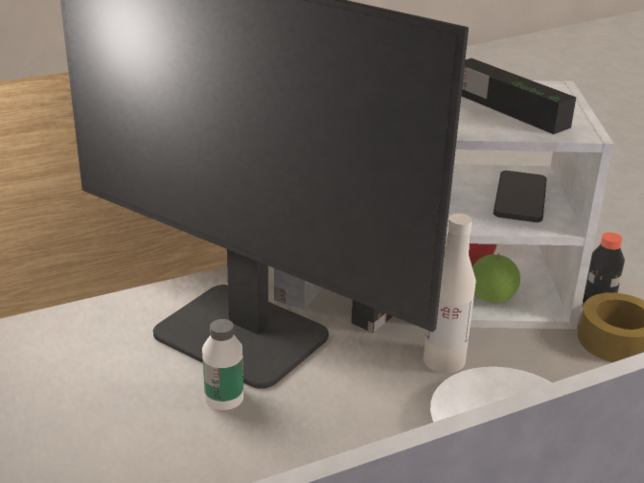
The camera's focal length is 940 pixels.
**How far does the phone at <520, 196> lie from the point of view of this shot? Round it.**
About 5 feet

**how far apart the box at <517, 97> and the bottle at <605, 266>
Round it.**
About 1 foot

**Give me the depth of the bottle at <605, 266>. Round it.**
About 5 feet

**Please report the distance between the lens and the monitor at <275, 151>. Round it.**
About 4 feet

**Between the box at <517, 97> and the spot at pixel <365, 116>, what's closest to the camera?**
The spot at pixel <365, 116>

**In this picture, how far from the camera is the spot at pixel <345, 61>? Round it.**
About 4 feet

